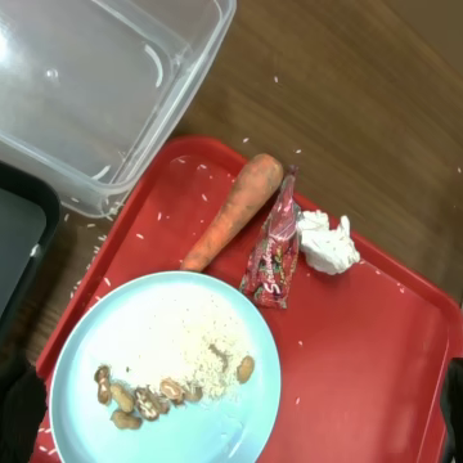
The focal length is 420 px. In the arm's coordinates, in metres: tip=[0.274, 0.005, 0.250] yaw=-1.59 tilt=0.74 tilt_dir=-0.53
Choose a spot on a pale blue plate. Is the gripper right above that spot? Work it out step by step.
Pale blue plate: pixel (208, 431)
Spot straight below the gripper: (106, 327)
Offset right in the image ≈ 0.089 m
Offset up in the image ≈ -0.087 m
Image right, in the arm's axes = (cos(yaw), sin(yaw)) = (cos(-1.59), sin(-1.59)) = (-0.019, -1.000)
Image up, in the arm's axes = (-sin(yaw), cos(yaw)) = (1.000, -0.019)
Move = offset right · image right + offset up · image up = 0.089 · (-0.019, -1.000) + (-0.087) · (1.000, -0.019) = (-0.089, -0.087) m
New position = tip + move = (0.274, 0.005) + (-0.089, -0.087) = (0.185, -0.082) m
Length of the move = √((-0.089)² + (-0.087)²) = 0.124 m
Lined up (within 0.02 m)? 0.124 ≥ 0.02, so no
